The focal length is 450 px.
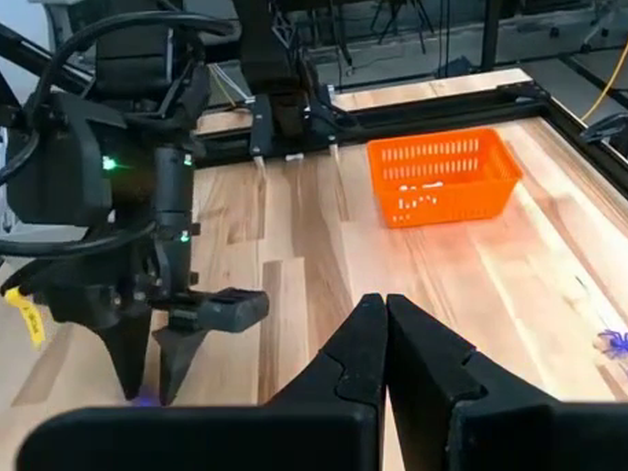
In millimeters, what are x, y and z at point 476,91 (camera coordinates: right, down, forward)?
(254, -226, 677)

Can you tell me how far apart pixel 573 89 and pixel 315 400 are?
2.927 m

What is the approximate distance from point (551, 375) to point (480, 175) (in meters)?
0.274

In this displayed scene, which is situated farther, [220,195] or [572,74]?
[572,74]

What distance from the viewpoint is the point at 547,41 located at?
118.76 inches

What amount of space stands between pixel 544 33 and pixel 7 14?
3.506 m

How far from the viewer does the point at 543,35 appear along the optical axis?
3109mm

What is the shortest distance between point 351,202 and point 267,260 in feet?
0.426

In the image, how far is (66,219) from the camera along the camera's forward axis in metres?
0.263

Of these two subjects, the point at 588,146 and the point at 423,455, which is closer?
the point at 423,455

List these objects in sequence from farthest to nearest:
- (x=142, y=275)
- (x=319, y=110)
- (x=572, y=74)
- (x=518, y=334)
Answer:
(x=572, y=74) → (x=319, y=110) → (x=518, y=334) → (x=142, y=275)

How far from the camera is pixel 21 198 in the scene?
0.892 ft

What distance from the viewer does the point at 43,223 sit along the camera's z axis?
0.883 feet

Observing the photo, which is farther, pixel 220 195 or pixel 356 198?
pixel 220 195

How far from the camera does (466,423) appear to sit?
0.051m

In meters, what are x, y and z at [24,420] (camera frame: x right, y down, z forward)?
(-0.236, 0.152, 0.378)

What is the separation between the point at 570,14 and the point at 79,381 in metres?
3.878

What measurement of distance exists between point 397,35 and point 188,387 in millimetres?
3471

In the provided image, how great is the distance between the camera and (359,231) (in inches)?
19.50

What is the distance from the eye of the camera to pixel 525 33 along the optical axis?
3.185 meters

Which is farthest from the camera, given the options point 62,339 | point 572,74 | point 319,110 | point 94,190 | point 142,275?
point 572,74

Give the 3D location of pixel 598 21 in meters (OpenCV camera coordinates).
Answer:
(1.921, -1.450, 2.845)

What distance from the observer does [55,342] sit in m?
0.439
